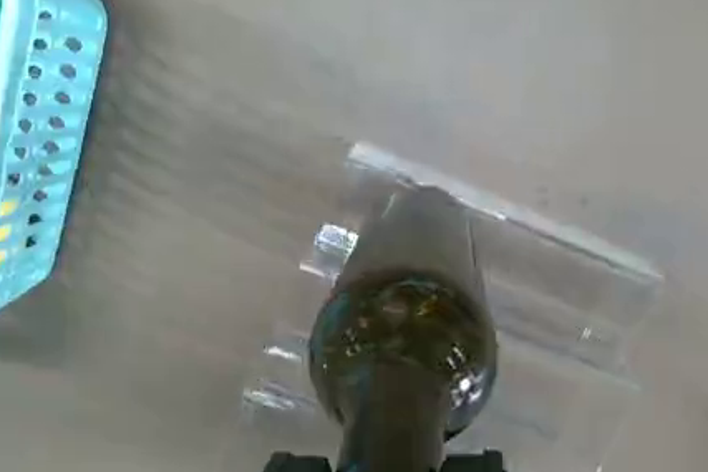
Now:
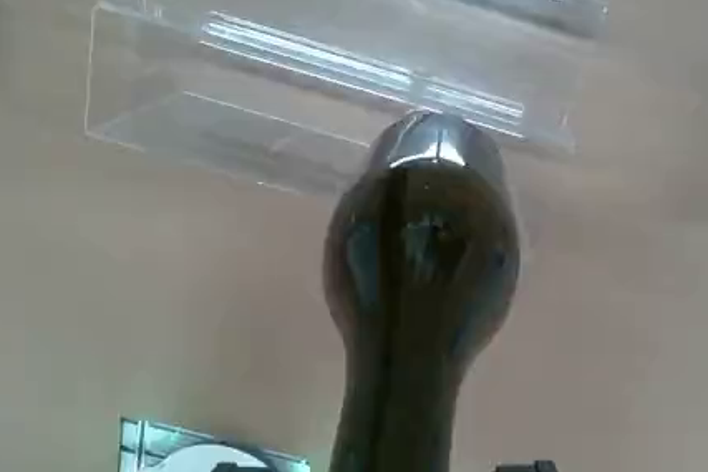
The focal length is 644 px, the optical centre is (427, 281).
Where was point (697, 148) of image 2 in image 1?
[692, 460]
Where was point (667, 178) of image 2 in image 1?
out of view
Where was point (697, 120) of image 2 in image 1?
[694, 440]
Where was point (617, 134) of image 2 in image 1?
[629, 446]
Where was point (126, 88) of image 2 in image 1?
[213, 375]
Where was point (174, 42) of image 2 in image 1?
[264, 344]
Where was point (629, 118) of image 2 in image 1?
[639, 434]
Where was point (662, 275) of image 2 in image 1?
out of view
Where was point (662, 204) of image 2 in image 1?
out of view
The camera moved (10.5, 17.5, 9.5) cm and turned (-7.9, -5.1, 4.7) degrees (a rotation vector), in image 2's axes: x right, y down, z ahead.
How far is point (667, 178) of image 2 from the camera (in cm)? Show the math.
Same point in image 1: out of view, so can't triangulate
Estimated depth ≈ 53.1 cm
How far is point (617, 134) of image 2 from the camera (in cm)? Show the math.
Same point in image 1: (629, 446)
Lens distortion: small
Without the rotation = (629, 446) rotated by (7.9, 5.1, -4.7) degrees = (698, 339)
Disparity in y = 339 − 134 = 205 px
Pixels from centre = 339 − 281 = 58 px
Depth = (focal length × move down − pixels from centre × move ahead) ÷ disparity = (644 × 17.5 − 58 × 9.5) ÷ 205 = (11270 − 551) ÷ 205 = 10719 ÷ 205 = 52.3 cm
